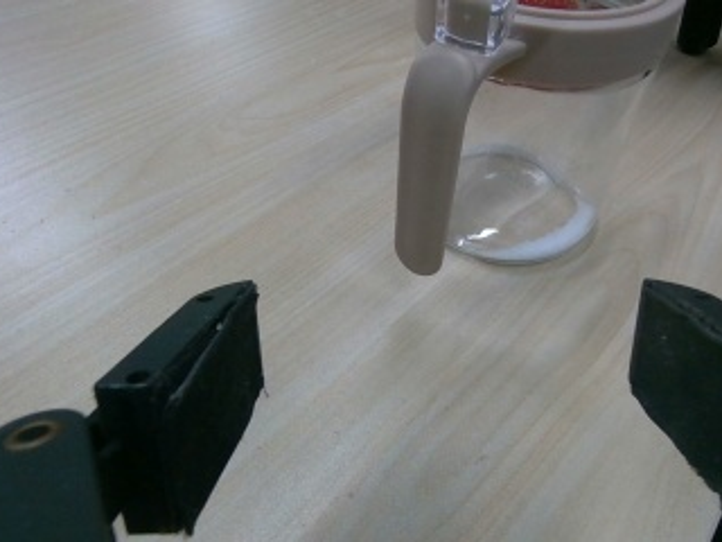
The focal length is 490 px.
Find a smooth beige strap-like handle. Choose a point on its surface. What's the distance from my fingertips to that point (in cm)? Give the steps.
Where the fingertips would meet: at (452, 299), depth ≈ 11.2 cm
Smooth beige strap-like handle: at (450, 71), depth ≈ 11.9 cm
Ahead = object depth - fingertip depth = 11.9 - 11.2 = 0.7 cm
Right of the fingertips ≈ 0.0 cm
Down from the fingertips ≈ -5.5 cm
Total distance = sqrt(ahead^2 + right^2 + down^2) = sqrt(0.7^2 + 0.0^2 + (-5.5)^2) = 5.5 cm
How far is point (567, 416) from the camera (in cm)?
15.3
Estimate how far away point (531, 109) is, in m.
0.14
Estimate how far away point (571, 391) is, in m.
0.16
